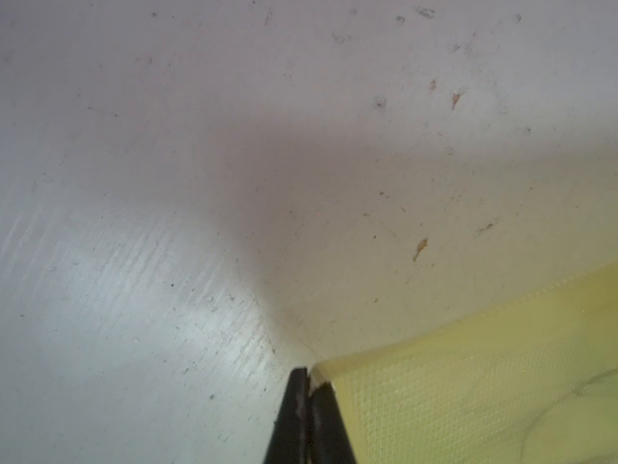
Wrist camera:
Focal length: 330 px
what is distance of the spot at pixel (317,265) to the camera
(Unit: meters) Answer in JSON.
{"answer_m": 0.143}
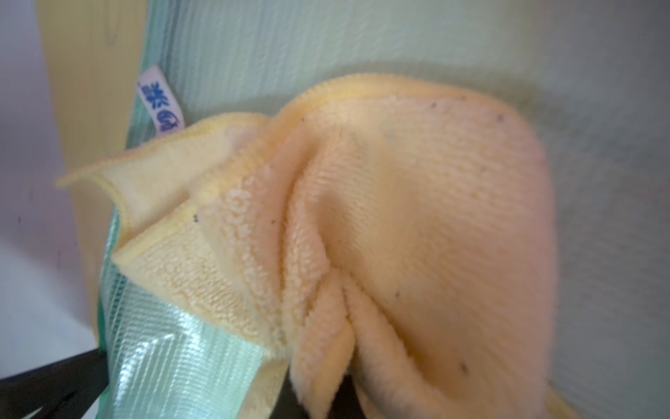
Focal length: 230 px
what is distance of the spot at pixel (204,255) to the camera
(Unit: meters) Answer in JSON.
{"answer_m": 0.098}
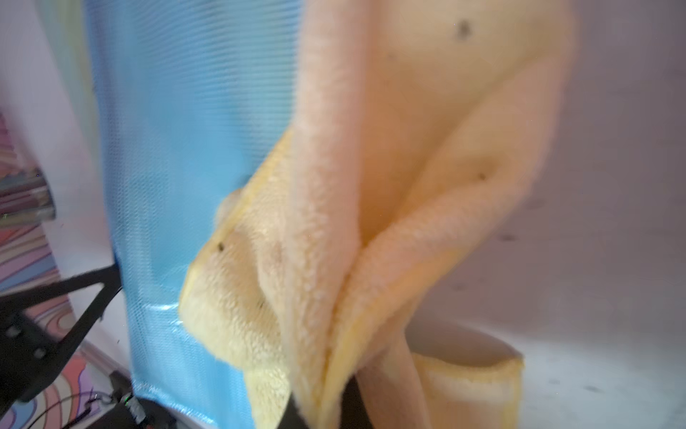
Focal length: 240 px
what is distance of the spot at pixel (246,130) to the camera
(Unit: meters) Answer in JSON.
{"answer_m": 0.094}
